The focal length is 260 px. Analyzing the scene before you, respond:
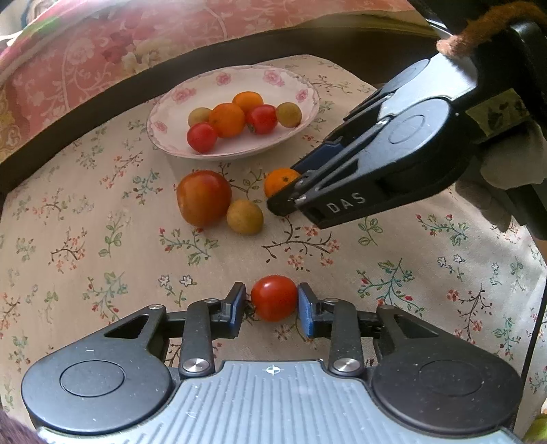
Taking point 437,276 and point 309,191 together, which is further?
point 437,276

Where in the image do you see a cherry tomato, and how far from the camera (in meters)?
[274, 297], 0.144 meters

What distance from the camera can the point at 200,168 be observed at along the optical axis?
0.24 meters

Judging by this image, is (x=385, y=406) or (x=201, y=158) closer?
(x=385, y=406)

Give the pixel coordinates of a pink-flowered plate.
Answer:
[177, 143]

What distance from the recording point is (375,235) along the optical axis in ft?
0.63

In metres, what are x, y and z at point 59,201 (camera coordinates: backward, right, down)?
(-0.224, -0.253, -0.035)

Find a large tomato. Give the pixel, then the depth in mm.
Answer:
(203, 197), 176 mm

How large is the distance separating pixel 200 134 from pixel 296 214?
0.11 m

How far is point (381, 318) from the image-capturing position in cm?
8.9

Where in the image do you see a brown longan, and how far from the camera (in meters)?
(244, 216), 0.183 meters

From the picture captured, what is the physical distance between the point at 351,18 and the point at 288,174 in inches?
16.85

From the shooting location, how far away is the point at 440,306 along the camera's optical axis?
0.521ft

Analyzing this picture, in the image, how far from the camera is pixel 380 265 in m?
0.18

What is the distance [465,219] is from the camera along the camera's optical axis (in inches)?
7.59

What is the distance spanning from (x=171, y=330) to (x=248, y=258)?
9.6 cm

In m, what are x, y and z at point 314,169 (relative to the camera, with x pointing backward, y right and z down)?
(-0.193, 0.032, -0.048)

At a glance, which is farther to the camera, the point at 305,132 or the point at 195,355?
the point at 305,132

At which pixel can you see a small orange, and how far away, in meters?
(278, 179), 0.192 meters

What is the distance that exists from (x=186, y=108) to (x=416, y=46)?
62.1cm

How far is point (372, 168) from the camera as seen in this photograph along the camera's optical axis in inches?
3.39

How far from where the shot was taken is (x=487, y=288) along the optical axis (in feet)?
0.52
